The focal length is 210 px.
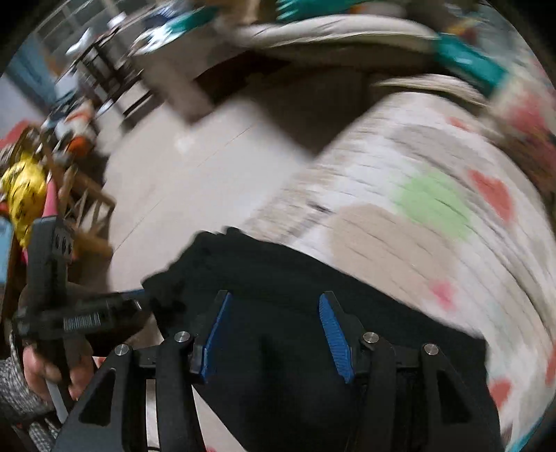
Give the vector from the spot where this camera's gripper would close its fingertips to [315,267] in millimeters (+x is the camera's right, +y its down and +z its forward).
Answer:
(33, -12, 54)

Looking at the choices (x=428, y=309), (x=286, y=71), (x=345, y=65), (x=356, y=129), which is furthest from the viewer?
(x=286, y=71)

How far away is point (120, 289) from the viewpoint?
2.069ft

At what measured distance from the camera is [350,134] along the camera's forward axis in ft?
0.853

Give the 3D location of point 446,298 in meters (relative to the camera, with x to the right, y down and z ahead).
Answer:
(0.160, 0.055, 0.147)

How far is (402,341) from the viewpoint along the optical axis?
136 millimetres

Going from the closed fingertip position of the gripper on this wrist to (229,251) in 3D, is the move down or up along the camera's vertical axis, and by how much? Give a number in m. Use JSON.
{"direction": "up", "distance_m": 0.025}

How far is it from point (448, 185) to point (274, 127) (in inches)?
28.13

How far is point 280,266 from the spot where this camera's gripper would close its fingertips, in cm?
4.7

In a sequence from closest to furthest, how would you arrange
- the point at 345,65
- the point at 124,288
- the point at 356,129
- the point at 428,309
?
the point at 428,309 < the point at 356,129 < the point at 345,65 < the point at 124,288

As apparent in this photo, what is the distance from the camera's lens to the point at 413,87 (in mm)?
244

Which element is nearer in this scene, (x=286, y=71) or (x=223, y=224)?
(x=223, y=224)

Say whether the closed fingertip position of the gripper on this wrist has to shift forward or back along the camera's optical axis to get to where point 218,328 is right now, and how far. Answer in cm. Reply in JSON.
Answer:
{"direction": "back", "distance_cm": 4.8}

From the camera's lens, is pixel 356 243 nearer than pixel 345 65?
Yes

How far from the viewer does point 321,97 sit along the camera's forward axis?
778 millimetres

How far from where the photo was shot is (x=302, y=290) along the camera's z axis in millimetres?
157

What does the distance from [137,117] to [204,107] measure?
69.6 cm

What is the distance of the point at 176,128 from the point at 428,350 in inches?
46.65

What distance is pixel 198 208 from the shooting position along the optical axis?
2.236ft

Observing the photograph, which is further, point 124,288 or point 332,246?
point 124,288

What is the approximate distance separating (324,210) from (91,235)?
0.850 metres

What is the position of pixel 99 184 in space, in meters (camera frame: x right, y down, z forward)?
(-1.000, -0.312, 0.883)

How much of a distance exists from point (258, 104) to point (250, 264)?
3.010 feet

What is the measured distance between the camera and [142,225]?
0.715 m

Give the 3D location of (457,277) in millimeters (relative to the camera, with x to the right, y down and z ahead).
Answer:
(178, 37, 150)

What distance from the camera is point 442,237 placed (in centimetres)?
16.5

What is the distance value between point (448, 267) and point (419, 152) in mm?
140
